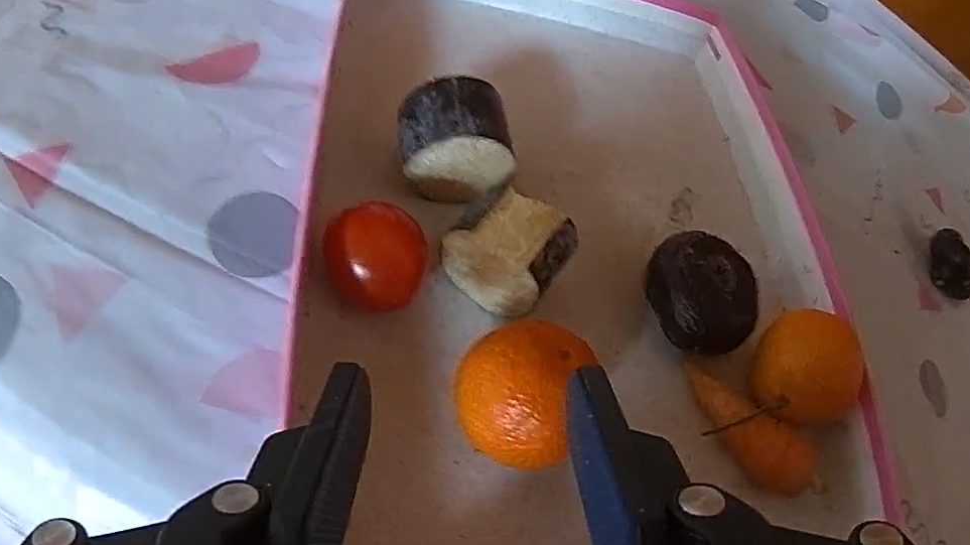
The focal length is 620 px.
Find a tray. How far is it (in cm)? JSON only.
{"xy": [614, 154], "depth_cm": 24.3}
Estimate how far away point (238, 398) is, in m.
0.151
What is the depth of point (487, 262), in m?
0.169
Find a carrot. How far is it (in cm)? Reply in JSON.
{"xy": [756, 433], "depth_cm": 17.1}
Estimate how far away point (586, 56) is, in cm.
27.6
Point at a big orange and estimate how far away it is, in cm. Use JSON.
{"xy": [520, 392], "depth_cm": 13.8}
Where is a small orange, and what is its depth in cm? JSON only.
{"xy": [806, 366], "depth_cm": 17.0}
